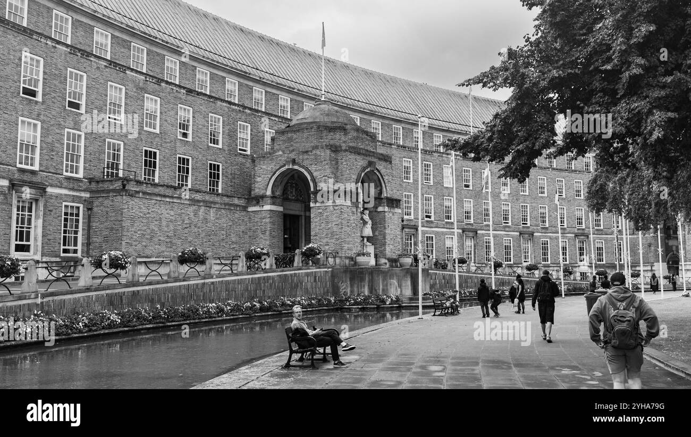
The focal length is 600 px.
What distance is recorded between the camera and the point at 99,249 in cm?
3166

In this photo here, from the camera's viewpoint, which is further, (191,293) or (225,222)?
(225,222)

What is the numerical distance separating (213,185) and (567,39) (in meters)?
30.5

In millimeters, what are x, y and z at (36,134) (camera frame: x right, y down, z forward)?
(-15375, -4185, 29891)

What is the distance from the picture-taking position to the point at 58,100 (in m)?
31.2

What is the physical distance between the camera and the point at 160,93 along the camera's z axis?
37.8 m

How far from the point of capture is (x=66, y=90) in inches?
1248

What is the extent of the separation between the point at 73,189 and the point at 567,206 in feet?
185

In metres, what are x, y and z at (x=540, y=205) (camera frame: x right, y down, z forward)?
(22.37, -1.53, 68.88)

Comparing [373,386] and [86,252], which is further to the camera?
[86,252]

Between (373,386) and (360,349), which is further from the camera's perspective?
(360,349)

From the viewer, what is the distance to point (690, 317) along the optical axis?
22.0 m

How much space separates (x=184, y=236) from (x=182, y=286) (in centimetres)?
1068

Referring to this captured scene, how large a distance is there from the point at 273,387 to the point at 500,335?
989cm

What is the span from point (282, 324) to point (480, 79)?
13.4m

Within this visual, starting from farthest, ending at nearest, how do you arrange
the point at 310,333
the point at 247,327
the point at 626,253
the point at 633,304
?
the point at 626,253 > the point at 247,327 > the point at 310,333 > the point at 633,304

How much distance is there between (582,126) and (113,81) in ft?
93.8

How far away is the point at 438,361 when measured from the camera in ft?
42.2

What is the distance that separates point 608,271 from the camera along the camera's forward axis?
69250 millimetres

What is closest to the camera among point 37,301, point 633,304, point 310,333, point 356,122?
point 633,304

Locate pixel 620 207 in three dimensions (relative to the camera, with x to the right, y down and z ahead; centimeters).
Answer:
(1645, -67, 3588)

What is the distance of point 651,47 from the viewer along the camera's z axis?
13.1 metres

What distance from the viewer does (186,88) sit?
39531mm
